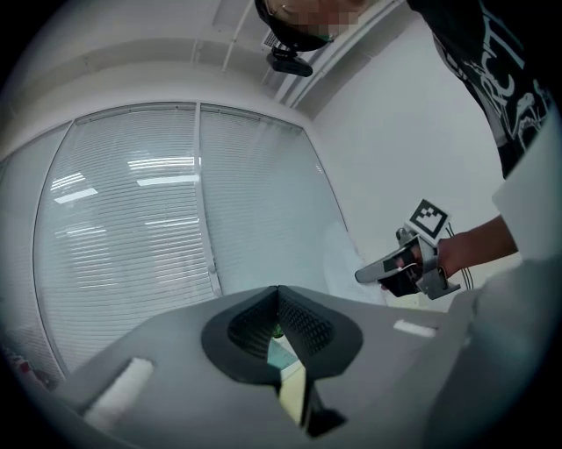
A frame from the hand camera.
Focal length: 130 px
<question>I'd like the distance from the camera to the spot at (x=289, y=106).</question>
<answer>135.2 centimeters</answer>
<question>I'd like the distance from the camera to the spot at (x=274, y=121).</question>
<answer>112.2 centimeters</answer>
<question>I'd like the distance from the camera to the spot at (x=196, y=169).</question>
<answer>62.7 centimeters</answer>
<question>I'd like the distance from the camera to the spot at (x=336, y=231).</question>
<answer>106.8 centimeters</answer>
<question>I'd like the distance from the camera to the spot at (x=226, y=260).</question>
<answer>59.5 centimeters</answer>
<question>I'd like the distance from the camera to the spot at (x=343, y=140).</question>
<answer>122.9 centimeters</answer>
